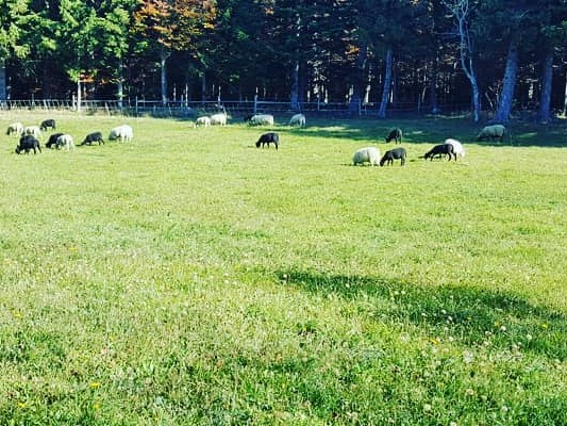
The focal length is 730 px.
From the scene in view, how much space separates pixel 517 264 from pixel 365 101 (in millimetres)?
58884

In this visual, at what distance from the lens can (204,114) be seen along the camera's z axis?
54.0m

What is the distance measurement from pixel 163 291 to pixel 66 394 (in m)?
2.75

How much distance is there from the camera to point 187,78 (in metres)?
64.6

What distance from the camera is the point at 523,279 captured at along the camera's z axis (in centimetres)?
885

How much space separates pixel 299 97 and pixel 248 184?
46.2 metres

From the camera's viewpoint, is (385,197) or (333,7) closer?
(385,197)

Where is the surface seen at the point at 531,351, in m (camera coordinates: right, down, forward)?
(2.00, 1.13, 6.24)

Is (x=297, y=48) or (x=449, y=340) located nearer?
(x=449, y=340)

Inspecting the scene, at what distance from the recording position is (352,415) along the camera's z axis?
193 inches

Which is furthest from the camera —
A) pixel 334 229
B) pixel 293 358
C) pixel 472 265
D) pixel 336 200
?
pixel 336 200

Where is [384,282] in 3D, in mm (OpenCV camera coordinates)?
(1128, 788, 8455)

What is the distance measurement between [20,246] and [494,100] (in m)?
59.9

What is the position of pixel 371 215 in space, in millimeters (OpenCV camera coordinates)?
(1588, 49, 13610)

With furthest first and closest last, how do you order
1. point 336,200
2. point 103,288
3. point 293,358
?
point 336,200 > point 103,288 > point 293,358

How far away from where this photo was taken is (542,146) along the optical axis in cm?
3374

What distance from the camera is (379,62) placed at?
205ft

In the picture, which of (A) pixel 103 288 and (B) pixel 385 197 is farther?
(B) pixel 385 197

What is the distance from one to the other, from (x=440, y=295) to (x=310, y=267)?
5.94ft

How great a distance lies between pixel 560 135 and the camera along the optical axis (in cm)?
3832

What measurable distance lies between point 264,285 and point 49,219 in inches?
227

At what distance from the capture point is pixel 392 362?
19.2 ft

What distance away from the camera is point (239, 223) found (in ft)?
41.2
